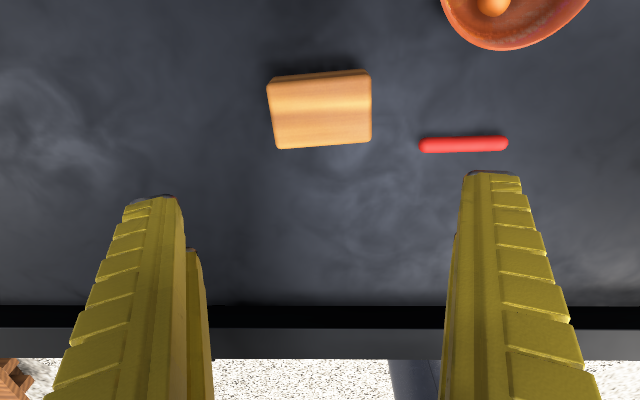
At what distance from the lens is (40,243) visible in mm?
401

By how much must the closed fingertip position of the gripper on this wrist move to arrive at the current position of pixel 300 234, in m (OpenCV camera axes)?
(-0.025, 0.033, 0.243)

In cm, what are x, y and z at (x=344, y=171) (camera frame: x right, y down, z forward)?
(2.7, -3.2, 34.5)

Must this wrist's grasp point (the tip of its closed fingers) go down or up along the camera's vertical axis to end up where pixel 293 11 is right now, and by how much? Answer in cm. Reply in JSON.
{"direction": "up", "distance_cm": 17.3}

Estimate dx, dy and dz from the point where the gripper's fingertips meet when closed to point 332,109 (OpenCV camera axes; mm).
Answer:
(11, -89, 125)

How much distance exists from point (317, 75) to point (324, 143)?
0.06 m

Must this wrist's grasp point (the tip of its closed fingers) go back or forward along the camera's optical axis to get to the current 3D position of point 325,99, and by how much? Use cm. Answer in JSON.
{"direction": "forward", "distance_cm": 12.0}

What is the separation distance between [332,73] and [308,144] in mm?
66

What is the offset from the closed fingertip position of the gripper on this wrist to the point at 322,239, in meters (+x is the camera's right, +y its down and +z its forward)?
(0.003, 0.039, 0.247)

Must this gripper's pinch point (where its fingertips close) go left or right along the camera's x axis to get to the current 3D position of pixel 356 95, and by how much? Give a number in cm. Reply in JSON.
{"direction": "right", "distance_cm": 3.1}

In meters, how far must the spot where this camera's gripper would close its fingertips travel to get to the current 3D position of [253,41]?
0.21

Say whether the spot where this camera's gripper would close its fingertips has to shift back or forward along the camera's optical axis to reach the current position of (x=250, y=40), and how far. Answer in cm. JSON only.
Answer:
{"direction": "forward", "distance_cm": 13.4}

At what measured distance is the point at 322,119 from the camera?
276 millimetres

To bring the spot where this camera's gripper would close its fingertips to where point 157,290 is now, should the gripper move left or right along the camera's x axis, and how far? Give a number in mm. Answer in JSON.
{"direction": "left", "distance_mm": 46}

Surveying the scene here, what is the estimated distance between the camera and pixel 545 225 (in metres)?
0.38

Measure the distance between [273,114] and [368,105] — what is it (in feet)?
0.27

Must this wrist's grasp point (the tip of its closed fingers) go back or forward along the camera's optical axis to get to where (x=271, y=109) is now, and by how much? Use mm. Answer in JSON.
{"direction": "forward", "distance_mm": 126}

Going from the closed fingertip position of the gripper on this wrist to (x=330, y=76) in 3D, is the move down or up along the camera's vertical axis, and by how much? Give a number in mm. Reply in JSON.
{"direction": "up", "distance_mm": 115}

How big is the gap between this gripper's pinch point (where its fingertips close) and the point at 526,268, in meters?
0.09

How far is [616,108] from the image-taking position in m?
0.31
